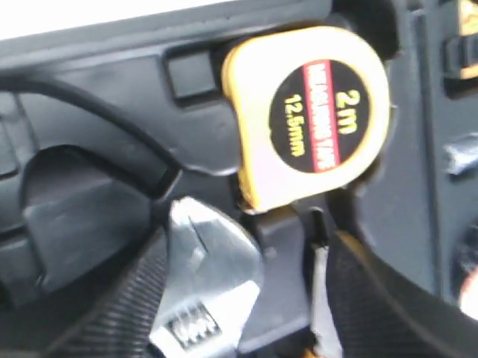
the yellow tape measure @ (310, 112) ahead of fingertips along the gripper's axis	0.033 m
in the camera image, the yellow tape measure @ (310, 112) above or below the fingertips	above
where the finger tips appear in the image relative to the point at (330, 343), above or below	above
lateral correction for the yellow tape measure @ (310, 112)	right
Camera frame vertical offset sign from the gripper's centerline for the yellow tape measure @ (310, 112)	up
